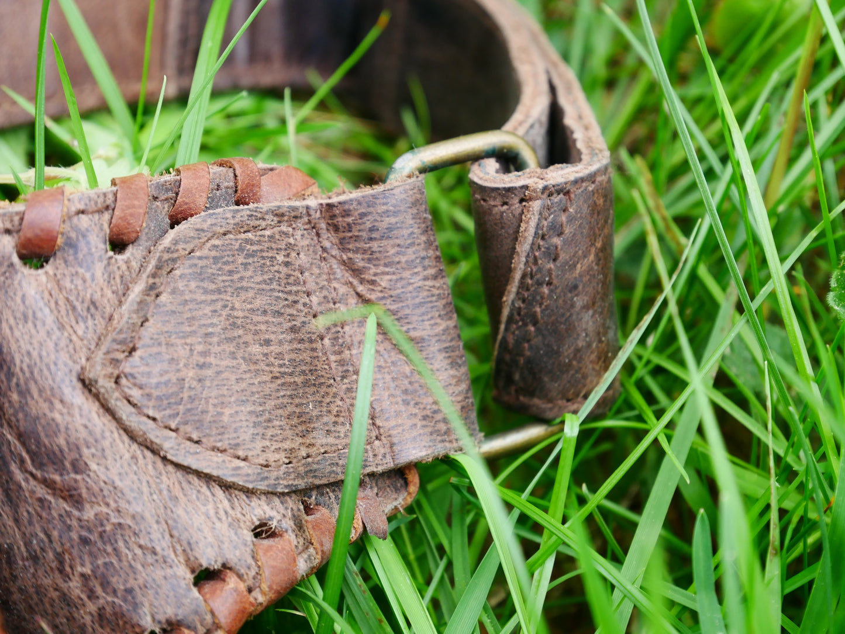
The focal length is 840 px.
Question: Looking at the picture, what's the actual width of the scuffed leather patch at (x=231, y=357) in cm? Tell me briefly.
Answer: I'd estimate 3.8 cm.

Question: If I'm looking through this camera, how far away is the scuffed leather patch at (x=231, y=357) in cm? Tell me briefly.
Answer: 11.1 cm or so.

Question: dist the blade of grass at (x=795, y=106) to the scuffed leather patch at (x=231, y=357) in cm? Tell me briefly.
Answer: Looks like 10.5 cm.

Question: how far between the green plant leaf at (x=75, y=118) and the belt buckle hardware at (x=464, y=155)
(Unit: cm) Tell me briefly.
Answer: Just about 5.6 cm.

